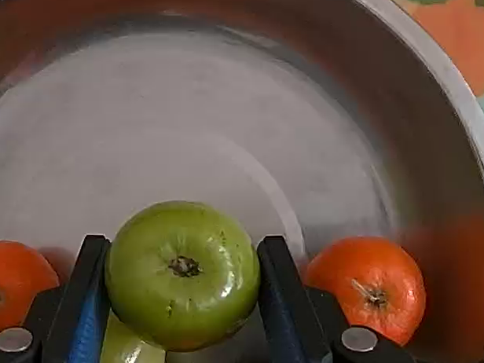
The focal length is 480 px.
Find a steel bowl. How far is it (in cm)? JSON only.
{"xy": [231, 70], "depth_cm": 16.6}
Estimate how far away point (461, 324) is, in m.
0.110
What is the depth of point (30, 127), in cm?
18.3
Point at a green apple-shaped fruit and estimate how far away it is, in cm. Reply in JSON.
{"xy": [183, 268], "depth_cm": 10.1}
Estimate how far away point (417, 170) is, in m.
0.133
